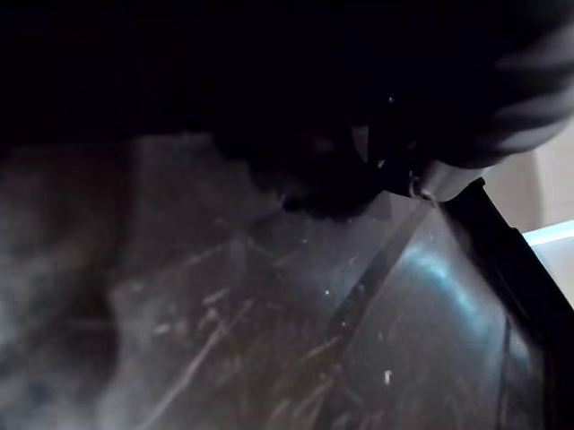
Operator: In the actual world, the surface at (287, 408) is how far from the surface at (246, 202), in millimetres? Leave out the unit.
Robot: 48
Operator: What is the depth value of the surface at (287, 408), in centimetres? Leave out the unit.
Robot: 6.1
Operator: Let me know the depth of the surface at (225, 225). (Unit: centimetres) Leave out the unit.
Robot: 6.7
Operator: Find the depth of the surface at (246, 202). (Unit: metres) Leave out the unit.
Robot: 0.072
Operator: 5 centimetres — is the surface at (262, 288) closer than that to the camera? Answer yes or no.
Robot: no
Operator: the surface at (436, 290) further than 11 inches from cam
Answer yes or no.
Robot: no
